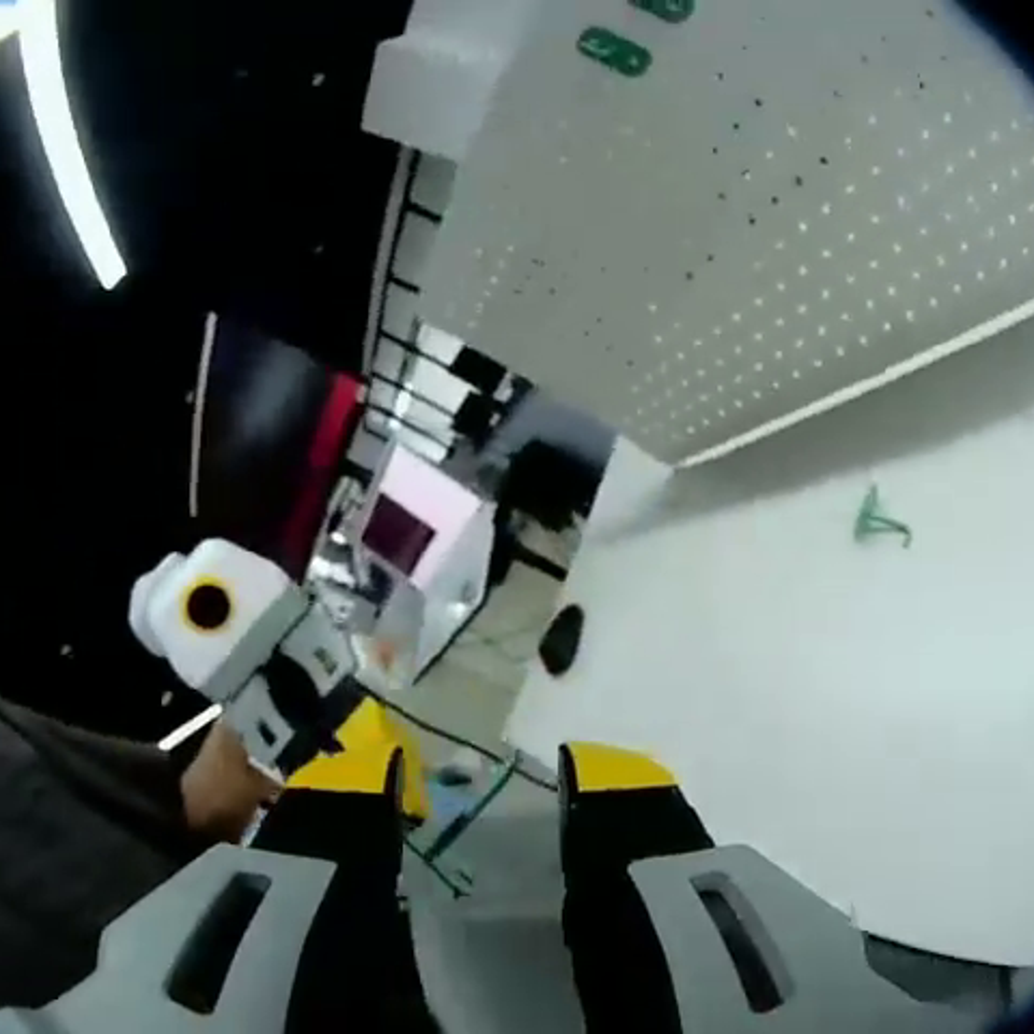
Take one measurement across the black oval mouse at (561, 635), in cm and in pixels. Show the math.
Real size ≈ 9.6 cm
Edge pixels: (549, 673), (572, 606)
Apparent size = √((572 - 549)² + (673 - 606)²) = 71 px
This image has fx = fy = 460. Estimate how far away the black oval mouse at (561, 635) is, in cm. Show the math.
Depth = focal length × real size / apparent size = 460 × 9.6 / 71 = 62.2 cm
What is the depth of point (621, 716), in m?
0.41
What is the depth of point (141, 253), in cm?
149.2
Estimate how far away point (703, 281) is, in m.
0.28
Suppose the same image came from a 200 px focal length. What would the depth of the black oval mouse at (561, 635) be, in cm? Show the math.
Depth = focal length × real size / apparent size = 200 × 9.6 / 71 = 27.0 cm
